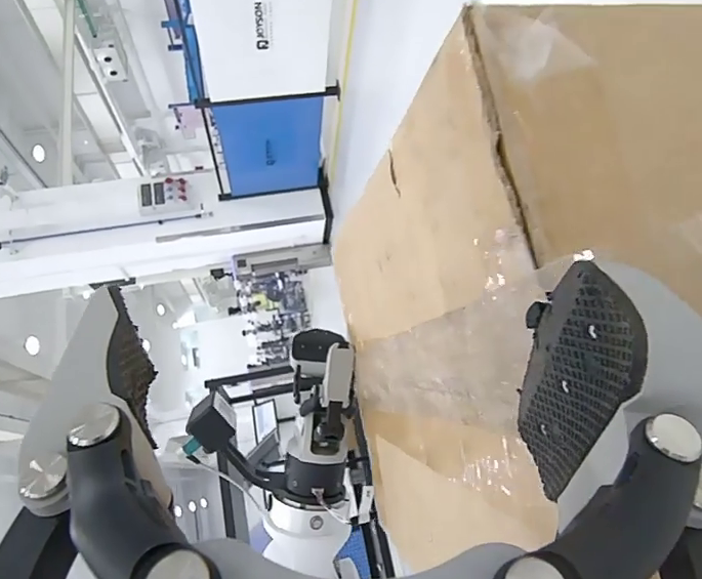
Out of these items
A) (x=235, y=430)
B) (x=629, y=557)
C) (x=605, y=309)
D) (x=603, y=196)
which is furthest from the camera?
(x=235, y=430)

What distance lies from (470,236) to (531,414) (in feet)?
0.26

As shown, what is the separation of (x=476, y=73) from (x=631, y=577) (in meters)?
0.13

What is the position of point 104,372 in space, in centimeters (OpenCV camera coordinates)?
(-4.7, 1.5, 9.6)

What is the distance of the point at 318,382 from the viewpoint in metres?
0.48

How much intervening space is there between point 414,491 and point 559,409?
243mm

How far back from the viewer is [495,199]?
0.479 feet

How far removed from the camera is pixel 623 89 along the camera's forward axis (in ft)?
0.47

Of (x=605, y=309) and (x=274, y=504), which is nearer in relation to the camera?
(x=605, y=309)

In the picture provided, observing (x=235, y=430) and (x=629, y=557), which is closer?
(x=629, y=557)

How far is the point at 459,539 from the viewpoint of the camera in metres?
0.24

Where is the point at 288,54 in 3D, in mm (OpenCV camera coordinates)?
(-499, -1696, 3510)

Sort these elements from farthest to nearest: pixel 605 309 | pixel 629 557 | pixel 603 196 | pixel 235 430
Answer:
pixel 235 430
pixel 603 196
pixel 605 309
pixel 629 557

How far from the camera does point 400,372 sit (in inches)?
11.87

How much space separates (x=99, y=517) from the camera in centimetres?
7.3

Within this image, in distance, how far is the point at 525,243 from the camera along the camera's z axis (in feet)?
0.45

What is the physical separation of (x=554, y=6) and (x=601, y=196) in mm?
61

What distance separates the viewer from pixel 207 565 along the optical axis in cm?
6.3

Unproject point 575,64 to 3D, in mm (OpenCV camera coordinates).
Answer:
(66, -68, 141)

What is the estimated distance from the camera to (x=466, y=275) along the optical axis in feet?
0.60

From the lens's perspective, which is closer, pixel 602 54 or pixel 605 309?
pixel 605 309

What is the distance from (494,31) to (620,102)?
0.04 metres

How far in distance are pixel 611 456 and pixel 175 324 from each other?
582.6 centimetres
